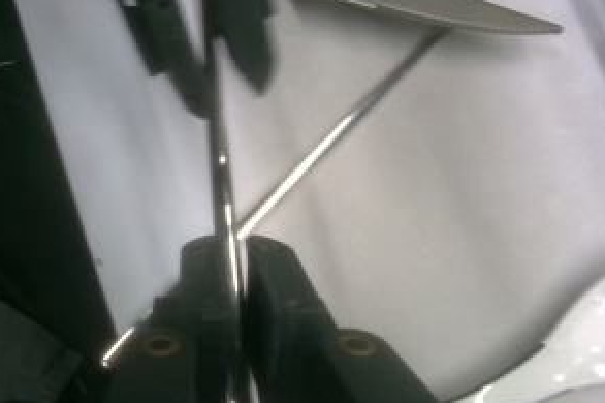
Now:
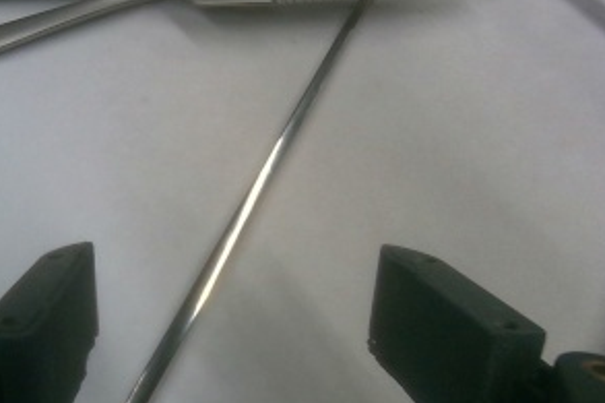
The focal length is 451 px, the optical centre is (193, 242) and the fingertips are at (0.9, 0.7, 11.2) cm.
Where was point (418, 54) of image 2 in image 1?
[472, 86]
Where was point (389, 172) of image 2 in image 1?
[415, 171]
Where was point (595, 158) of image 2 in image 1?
[570, 206]
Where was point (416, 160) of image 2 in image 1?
[439, 168]
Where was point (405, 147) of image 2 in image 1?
[434, 156]
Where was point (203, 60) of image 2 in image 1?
[304, 38]
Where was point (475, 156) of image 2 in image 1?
[485, 179]
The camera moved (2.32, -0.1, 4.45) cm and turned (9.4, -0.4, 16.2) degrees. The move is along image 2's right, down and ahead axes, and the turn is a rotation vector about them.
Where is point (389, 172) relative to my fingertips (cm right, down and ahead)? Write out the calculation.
In image 1: (415, 171)
Lens distortion: small
Without the rotation = (415, 171) rotated by (-9.4, 0.4, -16.2) degrees = (396, 186)
Shift in y = 186 - 172 = 14 px
Pixels from centre = 186 - 242 = -56 px
Depth = (focal length · move down - pixels from centre · move ahead) / shift = (451 · (-0.1) - (-56) · 4.45) / 14 = (-45.1 - (-249.2)) / 14 = 204.1 / 14 = 14.6 cm
Right of the camera = (x - centre x) · depth / focal length = (389 - 193) · 14.6 / 451 = 6.3 cm
Down from the camera = (y - centre y) · depth / focal length = (172 - 242) · 14.6 / 451 = -2.3 cm
Offset = (right, down, depth) - fingertips = (6.3, -2.3, 14.6) - (0.9, 0.7, 11.2) = (5.4, -3.0, 3.4) cm
Between the fingers? no
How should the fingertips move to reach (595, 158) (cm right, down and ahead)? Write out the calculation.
In image 1: (570, 206)
Lens distortion: small
Without the rotation = (570, 206) rotated by (-9.4, 0.4, -16.2) degrees = (554, 176)
Shift in x = 554 - 595 = -41 px
Pixels from centre = 554 - 193 = 361 px
Depth = (focal length · move right - pixels from centre · move ahead) / shift = (451 · 2.32 - 361 · 4.45) / (-41) = (1046.32 - 1606.45) / (-41) = -560.13 / (-41) = 13.7 cm
Right of the camera ≈ 12.4 cm
Down from the camera ≈ -2.6 cm
Offset = (right, down, depth) - fingertips = (12.4, -2.6, 13.7) - (0.9, 0.7, 11.2) = (11.5, -3.3, 2.5) cm
Between the fingers? no
